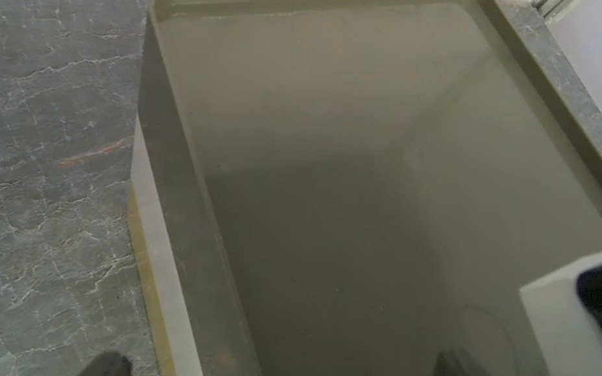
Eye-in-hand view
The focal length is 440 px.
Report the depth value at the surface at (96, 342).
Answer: 30.2 cm
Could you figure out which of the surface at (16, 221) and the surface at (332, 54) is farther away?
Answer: the surface at (16, 221)
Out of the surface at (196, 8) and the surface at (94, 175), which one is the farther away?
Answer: the surface at (94, 175)
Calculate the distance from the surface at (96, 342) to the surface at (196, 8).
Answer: 23.4 cm
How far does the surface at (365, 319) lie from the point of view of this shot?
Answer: 14.7 cm
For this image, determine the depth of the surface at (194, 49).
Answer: 16.2 cm
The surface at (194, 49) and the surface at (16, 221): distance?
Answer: 23.0 cm
